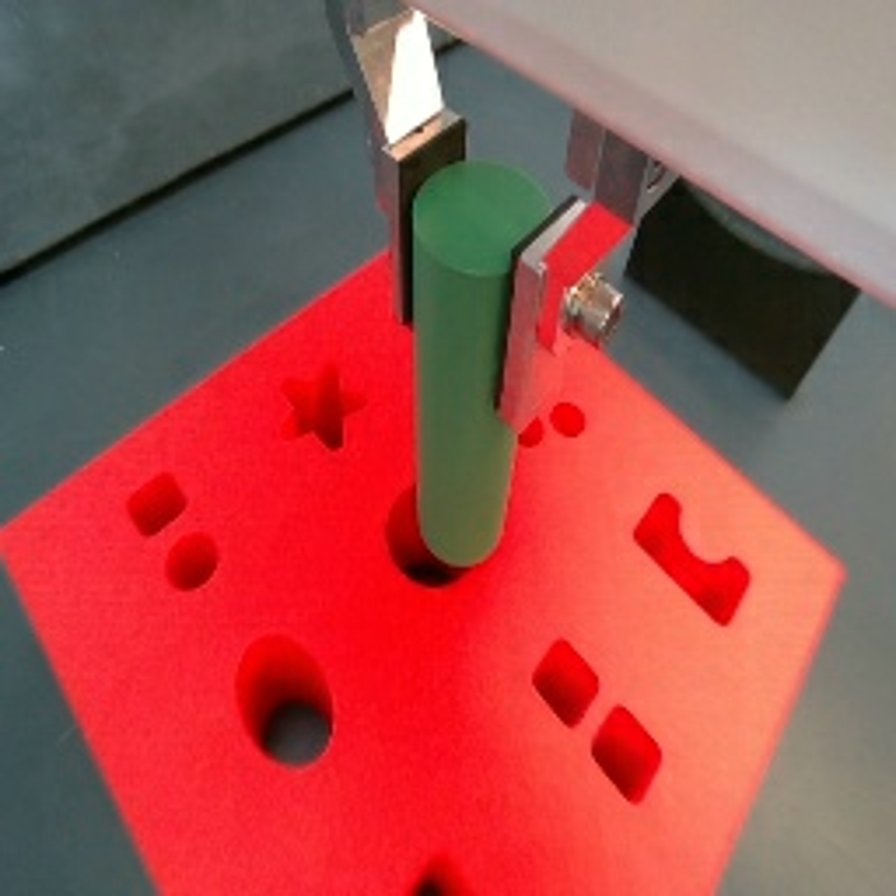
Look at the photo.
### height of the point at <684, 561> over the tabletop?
About 4.2 cm.

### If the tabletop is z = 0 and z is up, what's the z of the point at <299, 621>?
About 4.9 cm.

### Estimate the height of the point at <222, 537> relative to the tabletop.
About 4.9 cm.

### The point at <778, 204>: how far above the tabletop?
About 19.3 cm.

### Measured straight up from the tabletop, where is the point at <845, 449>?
About 0.0 cm.

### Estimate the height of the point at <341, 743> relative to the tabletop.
About 4.9 cm.

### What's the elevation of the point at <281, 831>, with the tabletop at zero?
About 4.9 cm.

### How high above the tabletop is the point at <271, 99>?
About 1.8 cm.

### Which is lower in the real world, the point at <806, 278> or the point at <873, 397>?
The point at <873, 397>.

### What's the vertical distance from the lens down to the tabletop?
About 22.7 cm.

